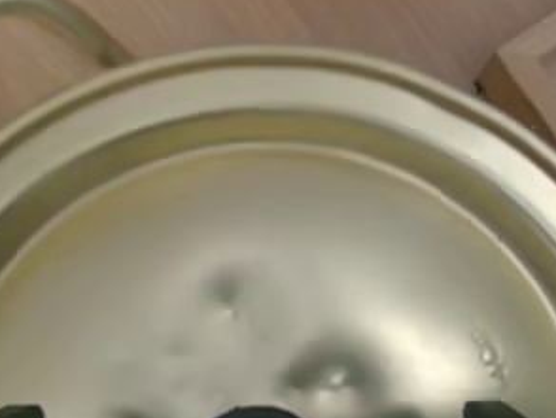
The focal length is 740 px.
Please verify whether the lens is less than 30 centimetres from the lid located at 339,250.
yes
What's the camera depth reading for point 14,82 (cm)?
about 23 centimetres
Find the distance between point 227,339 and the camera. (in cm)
about 14 centimetres
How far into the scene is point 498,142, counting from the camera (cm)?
about 14 centimetres
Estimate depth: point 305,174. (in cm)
about 15 centimetres
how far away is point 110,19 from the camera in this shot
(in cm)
about 23 centimetres
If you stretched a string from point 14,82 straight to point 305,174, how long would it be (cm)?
about 12 centimetres
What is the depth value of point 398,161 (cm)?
about 15 centimetres
